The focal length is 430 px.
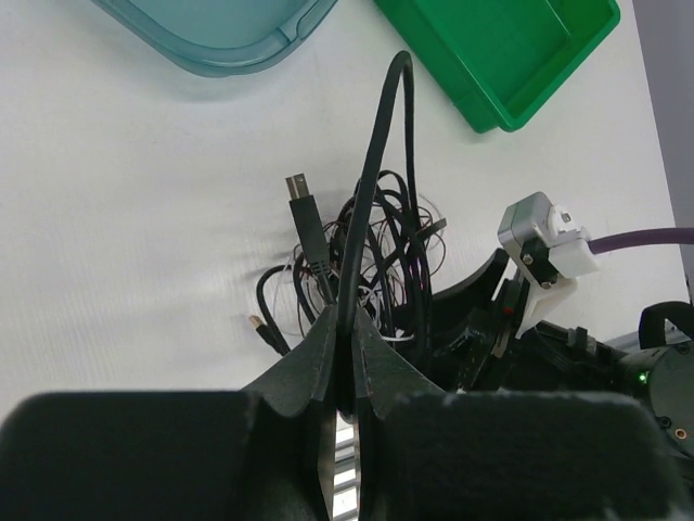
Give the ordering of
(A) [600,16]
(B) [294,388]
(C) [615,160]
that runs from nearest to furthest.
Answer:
(B) [294,388] < (A) [600,16] < (C) [615,160]

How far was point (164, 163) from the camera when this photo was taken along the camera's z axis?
0.39 m

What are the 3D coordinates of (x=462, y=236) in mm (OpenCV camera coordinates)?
(145, -39, 484)

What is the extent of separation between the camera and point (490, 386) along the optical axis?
0.27 meters

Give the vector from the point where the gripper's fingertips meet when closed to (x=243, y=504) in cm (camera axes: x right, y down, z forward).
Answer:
(-0.6, 0.3, -11.3)

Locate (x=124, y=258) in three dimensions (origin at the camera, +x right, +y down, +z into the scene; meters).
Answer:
(-0.185, -0.010, 0.375)

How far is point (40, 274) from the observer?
0.35m

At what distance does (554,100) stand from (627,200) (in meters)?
0.18

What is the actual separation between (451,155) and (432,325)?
0.24 metres

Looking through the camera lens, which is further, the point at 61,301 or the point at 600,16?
the point at 600,16

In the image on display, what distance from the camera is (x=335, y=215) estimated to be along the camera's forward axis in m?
0.44

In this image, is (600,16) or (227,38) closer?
(227,38)

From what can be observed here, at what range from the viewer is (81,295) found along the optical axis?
1.192 ft

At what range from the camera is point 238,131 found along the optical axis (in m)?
0.41

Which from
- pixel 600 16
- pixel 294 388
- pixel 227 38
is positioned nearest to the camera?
pixel 294 388

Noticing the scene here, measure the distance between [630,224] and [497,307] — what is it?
1.439 ft

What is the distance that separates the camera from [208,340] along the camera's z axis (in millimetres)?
392

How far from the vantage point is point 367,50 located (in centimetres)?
46.7

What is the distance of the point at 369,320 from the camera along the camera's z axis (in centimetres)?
12.7

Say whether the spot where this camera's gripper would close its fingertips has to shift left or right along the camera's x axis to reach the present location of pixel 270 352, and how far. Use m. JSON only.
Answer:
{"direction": "left", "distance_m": 0.061}

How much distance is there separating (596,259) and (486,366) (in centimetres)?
9.2

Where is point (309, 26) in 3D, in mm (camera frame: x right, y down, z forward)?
(-22, -208, 361)

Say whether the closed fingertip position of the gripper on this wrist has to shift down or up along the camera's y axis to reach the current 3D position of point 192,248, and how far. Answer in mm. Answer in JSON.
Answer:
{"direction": "up", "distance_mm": 37}

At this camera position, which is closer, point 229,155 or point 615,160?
point 229,155

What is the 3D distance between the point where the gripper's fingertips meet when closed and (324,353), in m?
0.05

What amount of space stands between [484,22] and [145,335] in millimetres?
533

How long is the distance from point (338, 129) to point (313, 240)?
15.5cm
